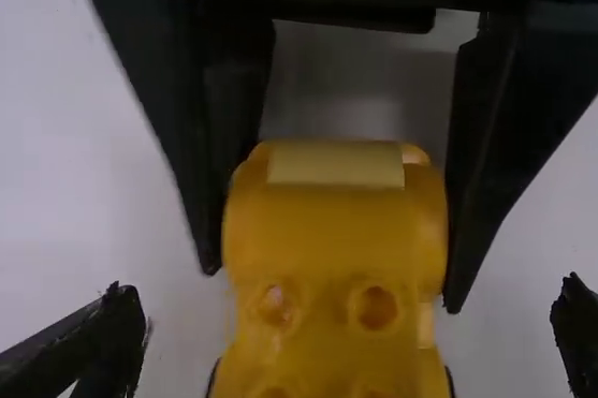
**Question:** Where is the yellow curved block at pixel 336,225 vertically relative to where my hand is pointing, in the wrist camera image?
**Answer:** A correction of 0.9 inches up.

